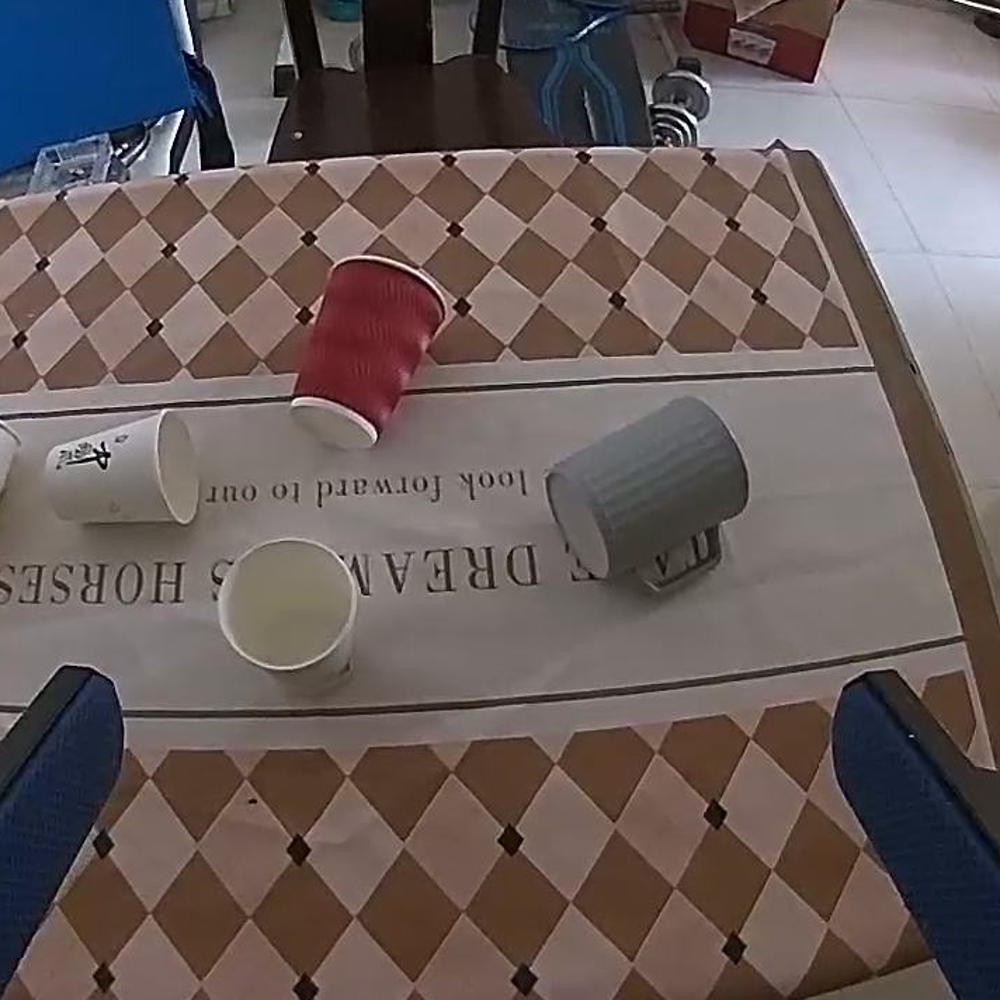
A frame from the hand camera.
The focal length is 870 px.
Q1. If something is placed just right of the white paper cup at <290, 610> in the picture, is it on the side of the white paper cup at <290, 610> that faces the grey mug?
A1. yes

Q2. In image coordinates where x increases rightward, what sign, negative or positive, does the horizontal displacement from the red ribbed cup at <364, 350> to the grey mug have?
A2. positive

